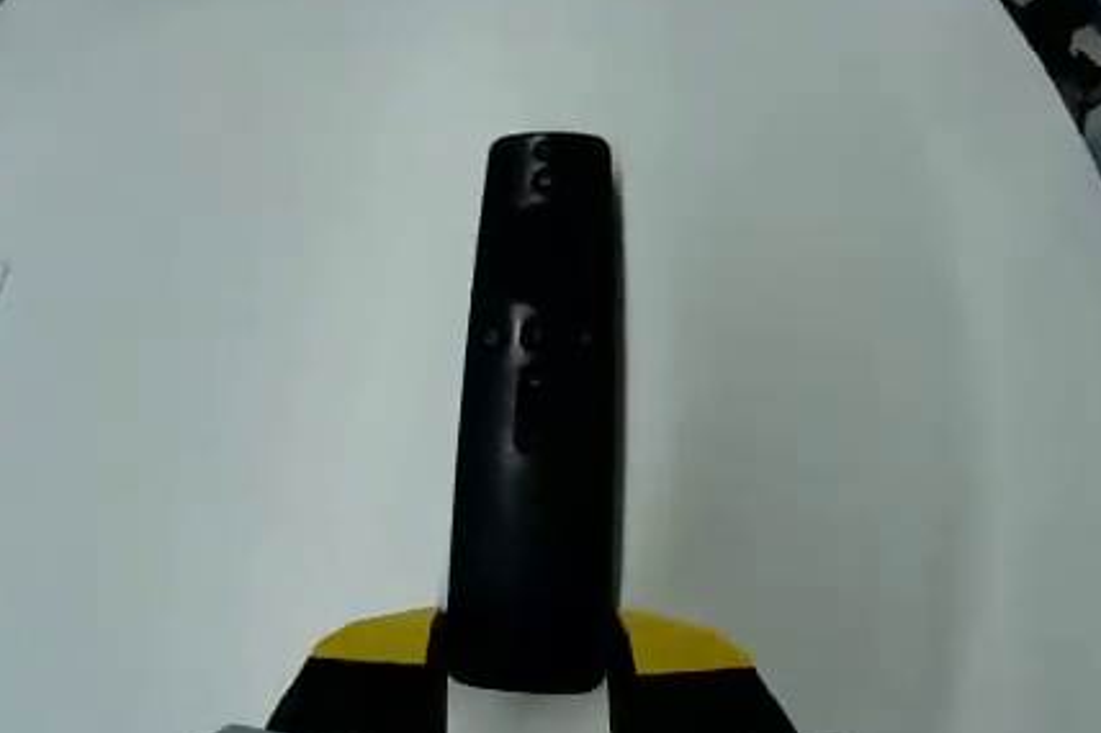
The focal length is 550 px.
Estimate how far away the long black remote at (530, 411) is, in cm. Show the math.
Real span ≈ 3.7 cm
Opposite edges: (462, 407), (621, 417)
Span in the image = √((621 - 462)² + (417 - 407)²) = 159 px
Depth = focal length · real span / span in the image = 550 · 3.7 / 159 = 12.8 cm
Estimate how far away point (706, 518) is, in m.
0.132
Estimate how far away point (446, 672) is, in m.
0.092
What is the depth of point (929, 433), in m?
0.135
